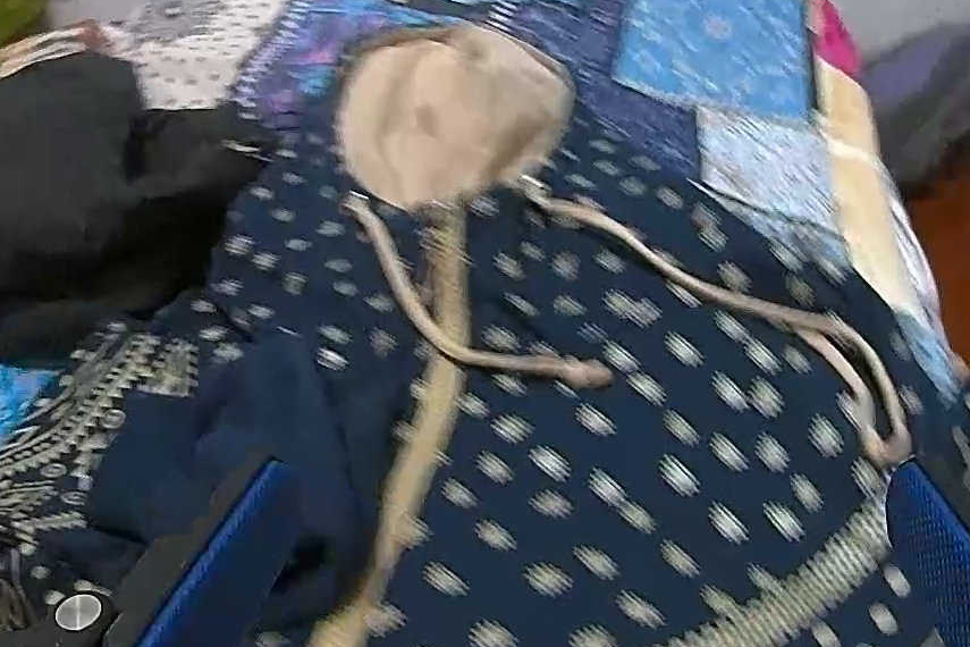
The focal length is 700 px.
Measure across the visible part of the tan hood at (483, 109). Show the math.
Real span ~ 15.2 cm
Edges: (334, 133), (573, 95)
Span in pixels = sqrt((573 - 334)**2 + (133 - 95)**2) = 242 px
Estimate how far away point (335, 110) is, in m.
0.43
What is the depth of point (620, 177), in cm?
37.0
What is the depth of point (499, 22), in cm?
62.1
